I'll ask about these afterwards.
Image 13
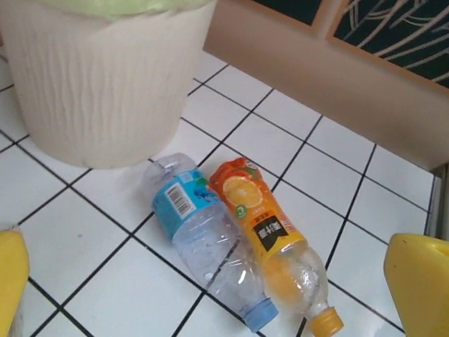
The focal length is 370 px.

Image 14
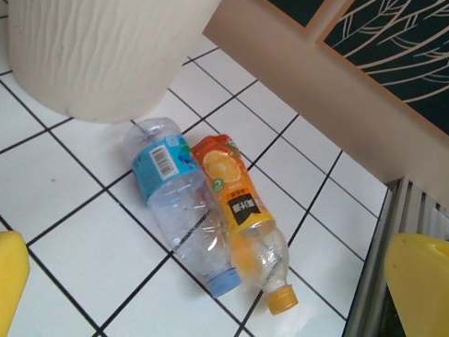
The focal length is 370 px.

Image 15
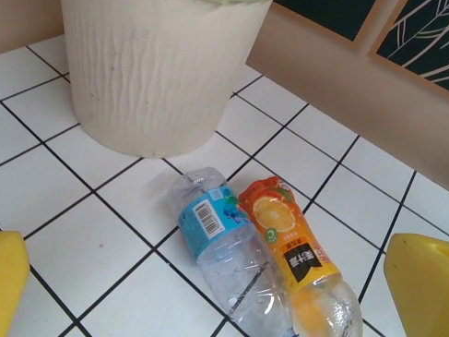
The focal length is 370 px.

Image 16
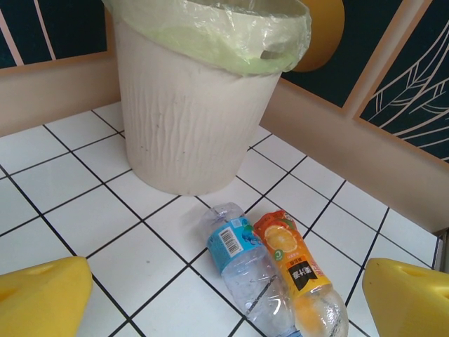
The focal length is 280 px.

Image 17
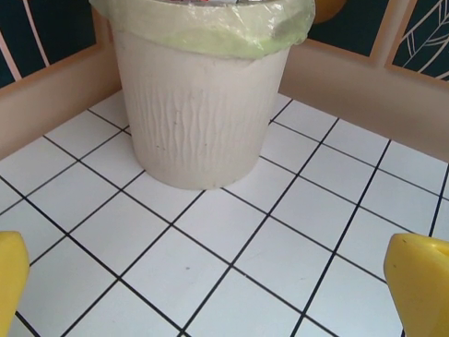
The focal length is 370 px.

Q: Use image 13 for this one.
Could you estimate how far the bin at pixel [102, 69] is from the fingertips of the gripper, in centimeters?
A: My estimate: 28.5 centimeters.
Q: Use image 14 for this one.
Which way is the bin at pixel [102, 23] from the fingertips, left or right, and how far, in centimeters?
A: 9.7 centimeters to the left or so.
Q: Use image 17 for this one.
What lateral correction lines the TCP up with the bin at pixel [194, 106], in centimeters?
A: It comes to 1.2 centimeters to the left.
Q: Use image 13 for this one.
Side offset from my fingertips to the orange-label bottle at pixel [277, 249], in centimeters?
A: Something like 7.4 centimeters to the right.
